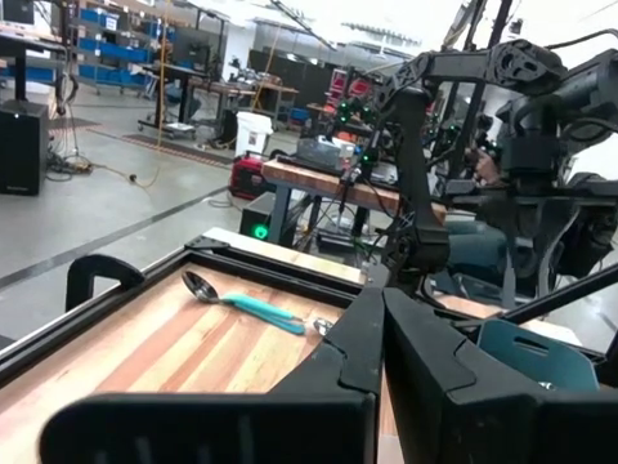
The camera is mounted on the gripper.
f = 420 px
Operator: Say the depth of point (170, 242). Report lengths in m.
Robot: 2.87 m from the camera.
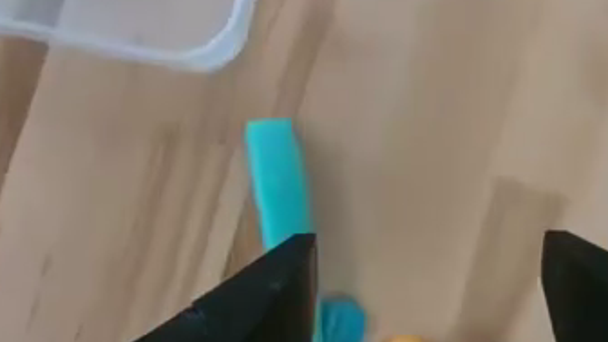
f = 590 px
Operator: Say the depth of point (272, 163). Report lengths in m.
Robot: 0.22 m from the camera.
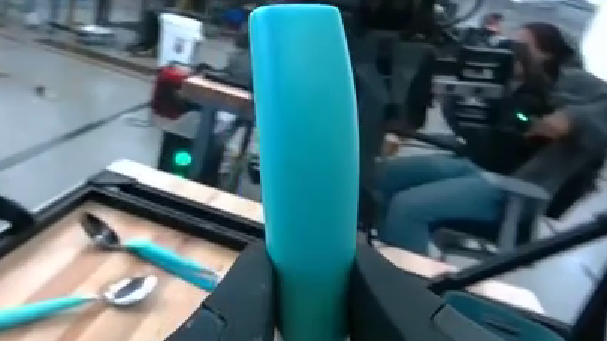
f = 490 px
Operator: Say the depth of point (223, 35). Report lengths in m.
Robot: 5.02 m from the camera.
